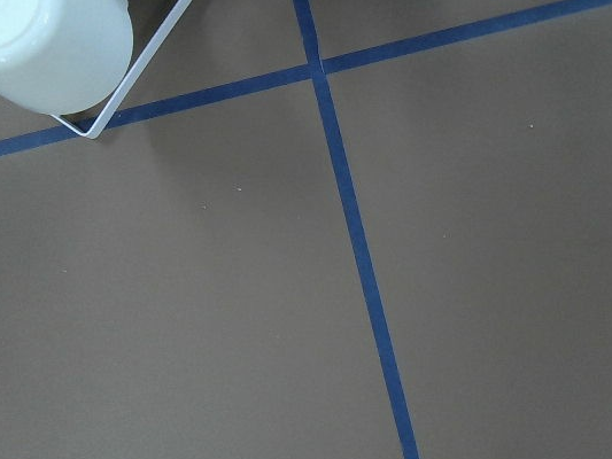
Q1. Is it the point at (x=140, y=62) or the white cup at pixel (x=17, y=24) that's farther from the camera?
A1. point at (x=140, y=62)

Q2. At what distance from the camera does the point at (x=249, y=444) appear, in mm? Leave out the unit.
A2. 357

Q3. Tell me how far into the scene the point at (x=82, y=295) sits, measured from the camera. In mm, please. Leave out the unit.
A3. 350

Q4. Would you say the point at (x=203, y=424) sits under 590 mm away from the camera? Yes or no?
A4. Yes

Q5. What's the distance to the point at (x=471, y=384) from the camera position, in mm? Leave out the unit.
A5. 359

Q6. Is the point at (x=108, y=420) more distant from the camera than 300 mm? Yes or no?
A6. Yes

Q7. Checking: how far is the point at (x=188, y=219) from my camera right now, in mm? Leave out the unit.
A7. 349

